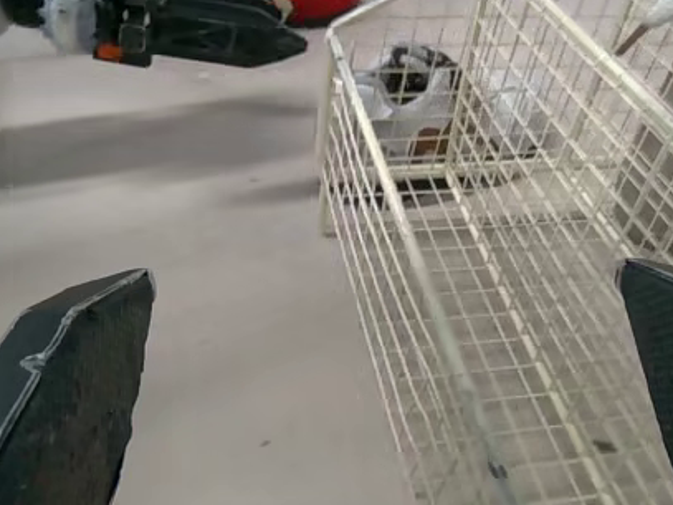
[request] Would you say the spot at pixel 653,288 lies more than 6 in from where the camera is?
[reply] no
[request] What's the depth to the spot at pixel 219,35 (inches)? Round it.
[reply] The depth is 12 in.
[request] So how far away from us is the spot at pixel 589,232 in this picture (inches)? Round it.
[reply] Roughly 13 in from the viewpoint.
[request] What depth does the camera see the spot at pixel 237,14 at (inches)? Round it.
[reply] Roughly 12 in.
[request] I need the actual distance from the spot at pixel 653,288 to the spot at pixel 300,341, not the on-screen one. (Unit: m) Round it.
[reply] That's roughly 0.19 m.
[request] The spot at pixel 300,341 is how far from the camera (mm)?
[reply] Looks like 268 mm.
